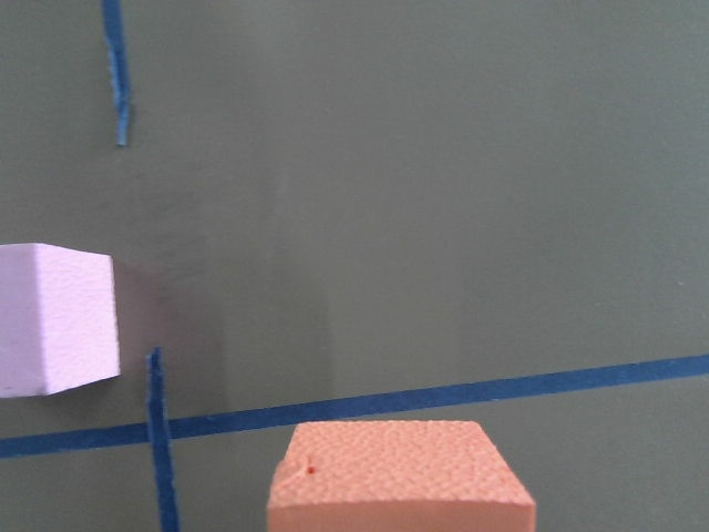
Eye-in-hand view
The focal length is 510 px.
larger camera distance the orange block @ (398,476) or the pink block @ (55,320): pink block
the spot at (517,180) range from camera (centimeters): 26
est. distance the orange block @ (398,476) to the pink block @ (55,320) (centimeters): 16
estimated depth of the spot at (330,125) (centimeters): 27
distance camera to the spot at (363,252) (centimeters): 26
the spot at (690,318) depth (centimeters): 26
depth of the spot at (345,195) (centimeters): 26
